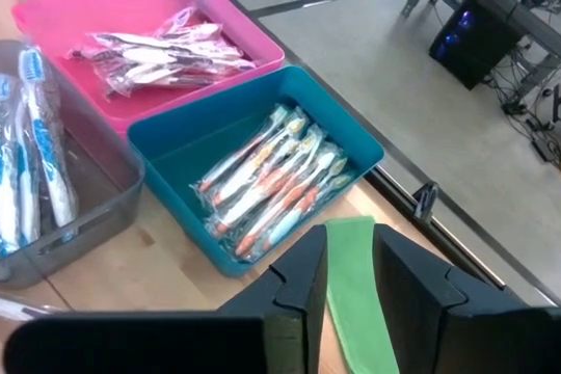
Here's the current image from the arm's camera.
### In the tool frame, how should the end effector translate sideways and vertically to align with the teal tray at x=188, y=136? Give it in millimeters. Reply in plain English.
The alignment correction needed for the teal tray at x=188, y=136 in gripper coordinates is 176 millimeters left and 34 millimeters down.

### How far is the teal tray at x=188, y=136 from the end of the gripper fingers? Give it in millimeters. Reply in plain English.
The distance from the fingertips to the teal tray is 353 millimeters.

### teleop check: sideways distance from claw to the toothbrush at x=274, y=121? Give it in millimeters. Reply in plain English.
I need to move sideways to line up with the toothbrush at x=274, y=121, and the move is 82 millimeters left.

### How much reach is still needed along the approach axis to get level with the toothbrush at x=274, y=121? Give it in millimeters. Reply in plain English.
The approach-axis offset between the TCP and the toothbrush at x=274, y=121 is 379 millimeters.

